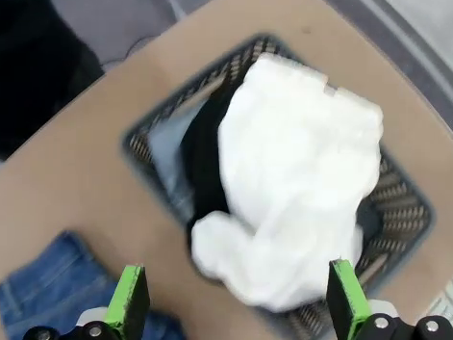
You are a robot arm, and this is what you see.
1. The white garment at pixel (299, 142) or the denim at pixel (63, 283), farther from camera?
the denim
